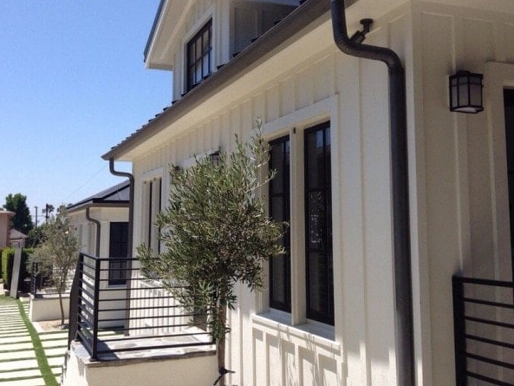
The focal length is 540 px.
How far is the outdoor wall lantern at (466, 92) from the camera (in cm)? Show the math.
Opposite edges: (466, 70), (466, 113)
True size ~ 25.8 cm
Size in pixels = 113 - 70 = 43 px
Depth = focal length * true size / size in pixels = 540 * 25.8 / 43 = 324.0 cm
